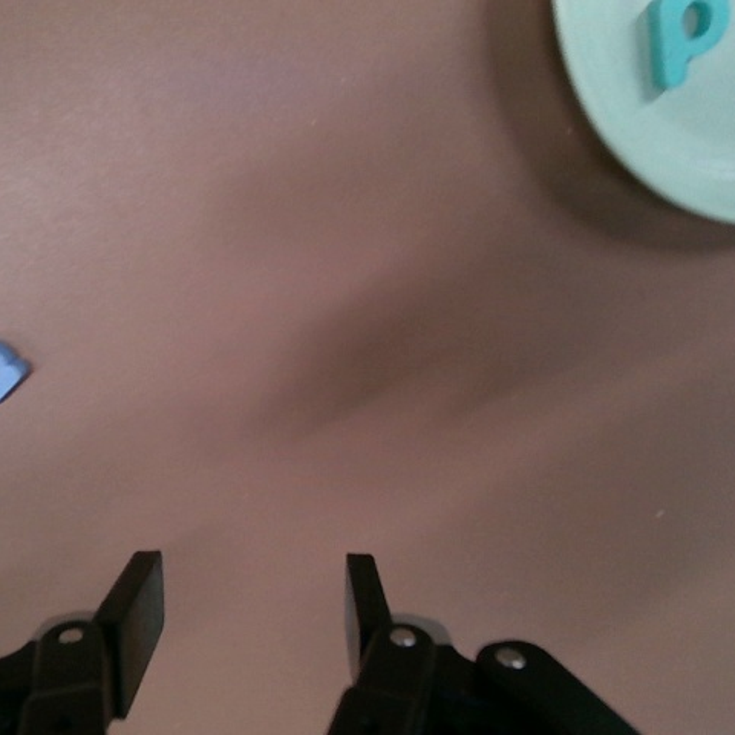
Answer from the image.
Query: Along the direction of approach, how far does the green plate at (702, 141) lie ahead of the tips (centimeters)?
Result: 7.9 centimeters
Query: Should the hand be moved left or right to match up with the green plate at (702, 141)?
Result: right
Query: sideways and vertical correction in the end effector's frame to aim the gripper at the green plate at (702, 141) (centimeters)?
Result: 16.9 centimeters to the right, 14.0 centimeters up
